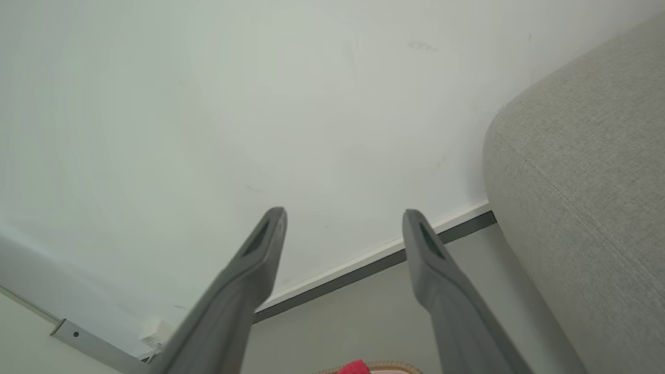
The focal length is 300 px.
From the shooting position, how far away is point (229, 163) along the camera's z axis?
2.044 feet

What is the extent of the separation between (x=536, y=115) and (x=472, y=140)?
241 mm

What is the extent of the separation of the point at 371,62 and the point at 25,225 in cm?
93.5

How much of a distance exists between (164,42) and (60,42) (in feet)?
0.612

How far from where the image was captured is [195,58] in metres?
0.518

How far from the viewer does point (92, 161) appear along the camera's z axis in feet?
2.090

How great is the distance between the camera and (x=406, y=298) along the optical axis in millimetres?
665

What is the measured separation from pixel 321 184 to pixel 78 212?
59.5 cm

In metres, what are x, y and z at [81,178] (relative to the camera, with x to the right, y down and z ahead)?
(-0.557, -0.018, 0.661)

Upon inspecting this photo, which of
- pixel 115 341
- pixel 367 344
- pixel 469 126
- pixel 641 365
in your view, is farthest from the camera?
pixel 115 341

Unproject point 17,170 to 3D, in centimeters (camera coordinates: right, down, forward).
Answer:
(-70.5, -3.6, 65.7)

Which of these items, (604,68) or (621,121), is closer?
(621,121)

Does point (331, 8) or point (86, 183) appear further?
point (86, 183)

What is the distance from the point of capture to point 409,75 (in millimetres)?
514

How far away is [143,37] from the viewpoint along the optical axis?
50.5 cm

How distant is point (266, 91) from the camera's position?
0.542 metres

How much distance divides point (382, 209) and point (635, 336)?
1.648 feet

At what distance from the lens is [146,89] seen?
55.2 cm

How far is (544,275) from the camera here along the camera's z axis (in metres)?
0.296

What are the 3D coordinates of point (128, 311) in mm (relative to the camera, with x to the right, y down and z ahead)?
(-637, 388, 912)

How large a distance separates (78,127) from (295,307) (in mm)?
673

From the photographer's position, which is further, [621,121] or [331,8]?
[331,8]

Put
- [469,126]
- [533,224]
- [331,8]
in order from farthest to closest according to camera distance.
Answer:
[469,126]
[331,8]
[533,224]
